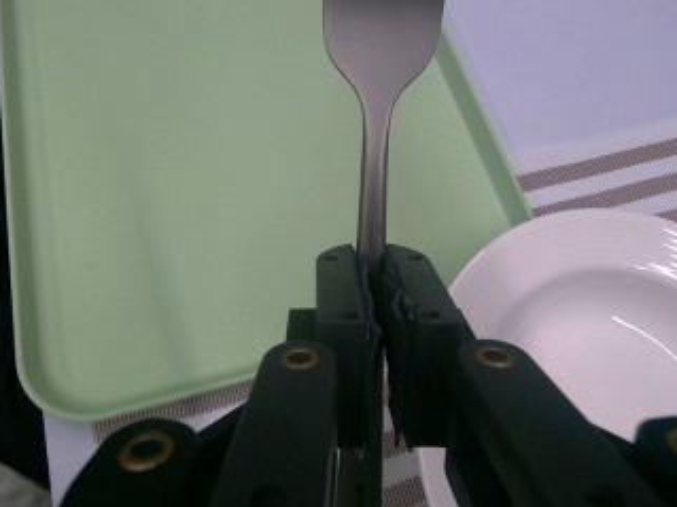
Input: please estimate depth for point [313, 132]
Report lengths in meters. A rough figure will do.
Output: 0.28 m
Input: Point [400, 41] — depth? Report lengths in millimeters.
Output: 96 mm
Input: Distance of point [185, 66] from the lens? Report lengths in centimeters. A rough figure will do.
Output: 28 cm
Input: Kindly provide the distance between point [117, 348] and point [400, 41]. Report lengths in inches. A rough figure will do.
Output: 8 in
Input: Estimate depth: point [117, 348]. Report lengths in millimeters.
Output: 218 mm
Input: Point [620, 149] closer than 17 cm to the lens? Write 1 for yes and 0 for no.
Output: 0
